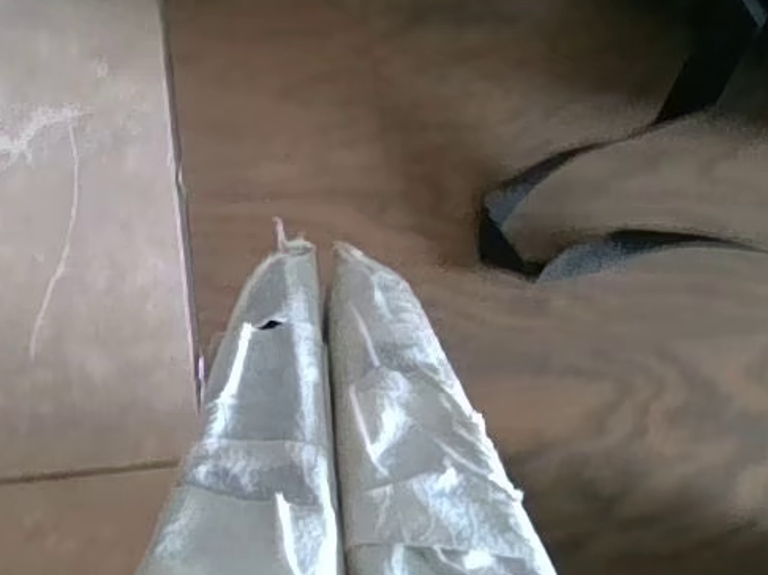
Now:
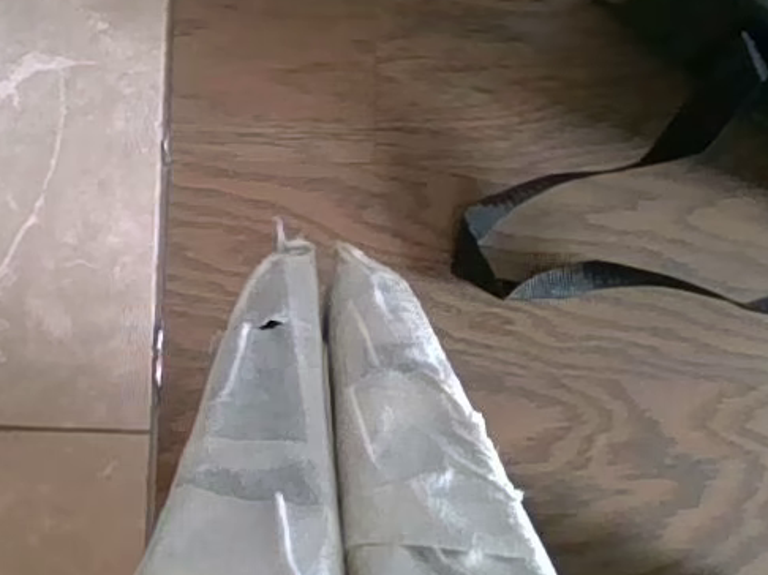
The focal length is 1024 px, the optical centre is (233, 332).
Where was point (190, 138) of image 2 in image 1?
[202, 167]
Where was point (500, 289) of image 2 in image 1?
[530, 271]
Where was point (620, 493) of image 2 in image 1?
[683, 458]
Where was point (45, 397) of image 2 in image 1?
[97, 440]
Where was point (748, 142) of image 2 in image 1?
[763, 87]
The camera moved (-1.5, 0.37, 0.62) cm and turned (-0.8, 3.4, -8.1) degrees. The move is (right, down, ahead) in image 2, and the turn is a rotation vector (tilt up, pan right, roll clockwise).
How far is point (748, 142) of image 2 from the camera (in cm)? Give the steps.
Match in image 1: (763, 87)
Lens distortion: small
Corrected for the turn = (763, 87) rotated by (0.8, -3.4, 8.1) degrees = (719, 150)
Shift in x = 719 − 748 = -29 px
Pixels from centre = 719 − 233 = 486 px
Depth = (focal length × move right − pixels from centre × move ahead) / shift = (1024 × (-1.5) − 486 × 0.62) / (-29) = (-1536 − 301.32) / (-29) = -1837.32 / (-29) = 63.4 cm
